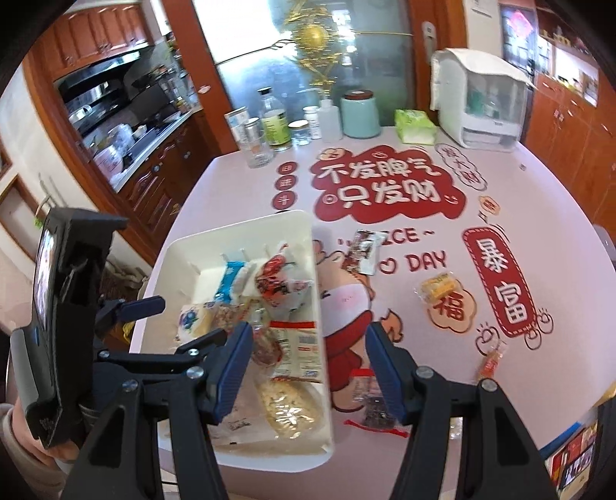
Query: By the rule that equal-sized things look smaller with distance, which of two equal-sized objects at these positions would seem largest, the teal canister or the small packet at [360, 259]?
Result: the small packet
Query: If the jar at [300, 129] is handed over to where the green packet at [414, 125] sits, which way does it travel in the image, left or right?
Result: right
Query: If a spotlight sweeping sideways lit the green packet at [414, 125] first and then the jar, which way was it moving, right or left?
Result: left
Query: If the arm drove the camera straight at either of the teal canister or the small packet at [360, 259] at the same speed, which would leave less time to stop before impact?
Result: the small packet
Query: If this image were a map with north pointing down, which of the teal canister or the small packet at [360, 259] would lie further north?
Result: the small packet
